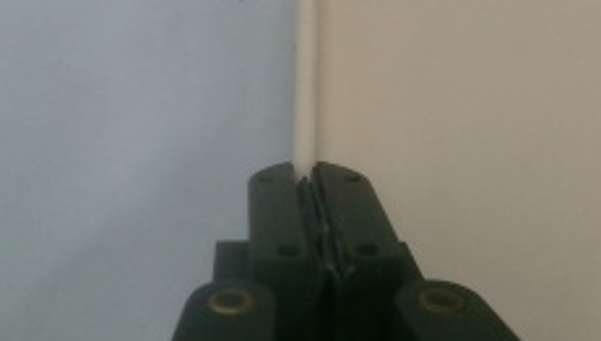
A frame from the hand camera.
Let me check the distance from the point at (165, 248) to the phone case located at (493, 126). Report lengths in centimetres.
8
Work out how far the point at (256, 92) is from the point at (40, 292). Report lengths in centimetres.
8
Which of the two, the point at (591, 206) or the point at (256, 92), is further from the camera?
point at (256, 92)
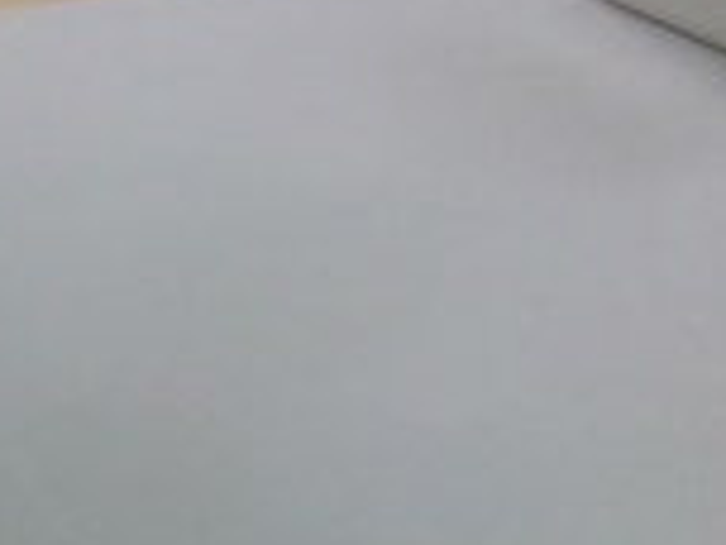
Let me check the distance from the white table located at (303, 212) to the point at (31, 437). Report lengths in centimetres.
11
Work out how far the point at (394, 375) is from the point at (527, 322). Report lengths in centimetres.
4
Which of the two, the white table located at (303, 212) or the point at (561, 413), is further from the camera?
white table located at (303, 212)
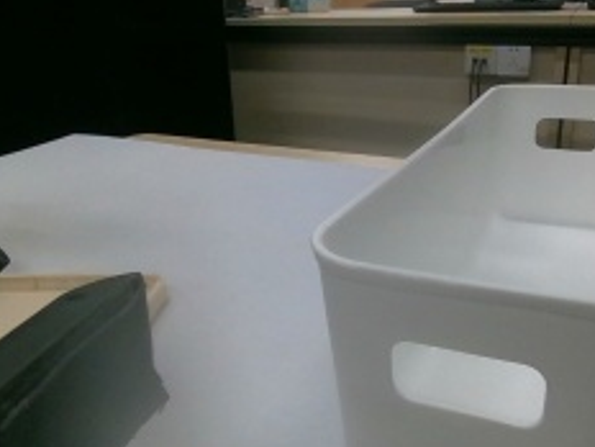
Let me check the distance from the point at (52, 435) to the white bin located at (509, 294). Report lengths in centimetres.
9
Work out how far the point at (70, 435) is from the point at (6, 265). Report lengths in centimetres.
34
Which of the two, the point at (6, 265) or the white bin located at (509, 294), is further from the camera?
point at (6, 265)
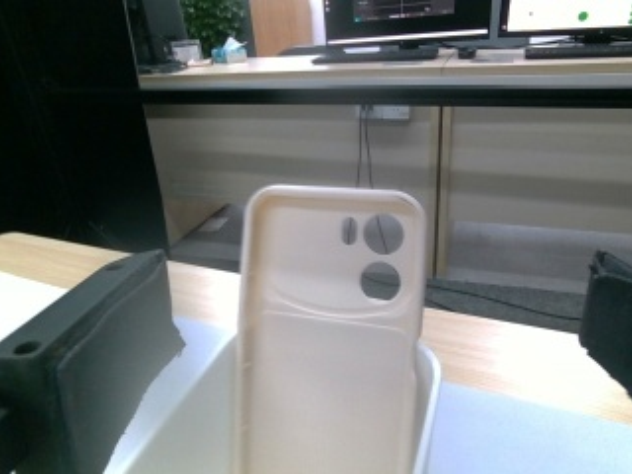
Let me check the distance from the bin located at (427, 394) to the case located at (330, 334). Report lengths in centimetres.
5
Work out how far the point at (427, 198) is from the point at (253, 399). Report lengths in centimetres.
128
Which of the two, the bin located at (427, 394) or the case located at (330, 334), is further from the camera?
case
